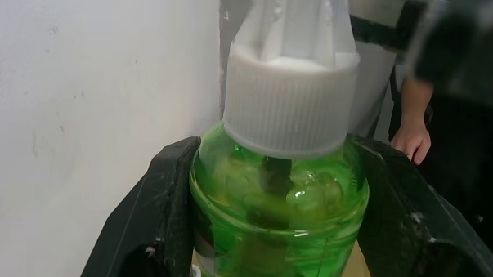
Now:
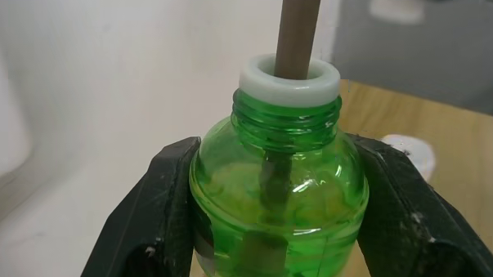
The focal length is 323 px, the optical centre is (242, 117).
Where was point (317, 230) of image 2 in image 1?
moved
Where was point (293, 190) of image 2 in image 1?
moved
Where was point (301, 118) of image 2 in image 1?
moved
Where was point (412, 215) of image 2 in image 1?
on the gripper
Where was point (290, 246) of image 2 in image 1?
moved
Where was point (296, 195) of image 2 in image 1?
moved
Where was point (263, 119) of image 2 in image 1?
moved
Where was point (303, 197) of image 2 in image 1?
moved
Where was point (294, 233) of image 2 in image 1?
moved
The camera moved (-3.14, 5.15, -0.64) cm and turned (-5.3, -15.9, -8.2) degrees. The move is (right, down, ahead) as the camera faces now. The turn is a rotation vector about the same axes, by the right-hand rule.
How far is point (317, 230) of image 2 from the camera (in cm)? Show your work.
In image 1: it moved, so can't triangulate
Estimated depth ~ 6.8 cm
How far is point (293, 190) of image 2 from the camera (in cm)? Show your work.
In image 1: it moved, so can't triangulate
Estimated depth ~ 6.8 cm
